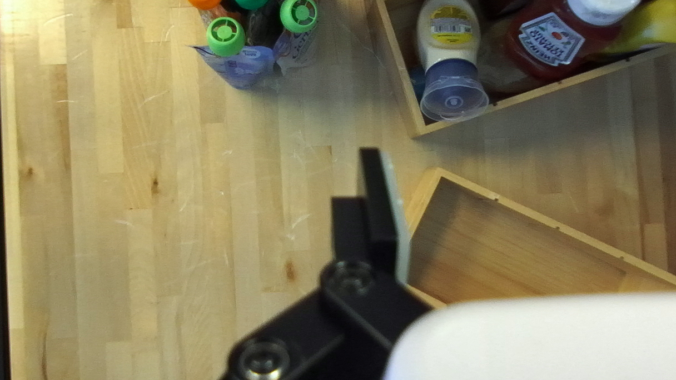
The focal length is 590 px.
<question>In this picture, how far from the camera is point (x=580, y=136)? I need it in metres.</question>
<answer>Roughly 0.656 m.</answer>
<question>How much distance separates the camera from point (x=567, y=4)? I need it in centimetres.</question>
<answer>Roughly 47.1 cm.</answer>
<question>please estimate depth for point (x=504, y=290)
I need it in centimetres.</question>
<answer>Roughly 64.3 cm.</answer>
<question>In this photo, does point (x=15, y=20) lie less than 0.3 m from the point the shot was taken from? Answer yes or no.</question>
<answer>No.</answer>
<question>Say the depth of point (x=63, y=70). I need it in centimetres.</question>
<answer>Roughly 61.6 cm.</answer>
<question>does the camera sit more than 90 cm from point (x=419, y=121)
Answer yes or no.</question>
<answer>No.</answer>
